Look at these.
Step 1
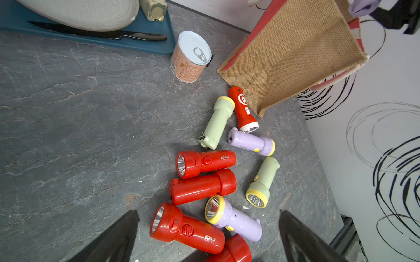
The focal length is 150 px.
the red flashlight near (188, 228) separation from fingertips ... 15.2 centimeters.
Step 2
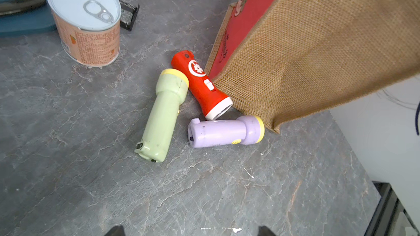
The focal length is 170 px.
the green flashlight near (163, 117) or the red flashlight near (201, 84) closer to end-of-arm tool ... The green flashlight.
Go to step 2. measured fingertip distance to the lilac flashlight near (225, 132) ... 17.7 centimeters.
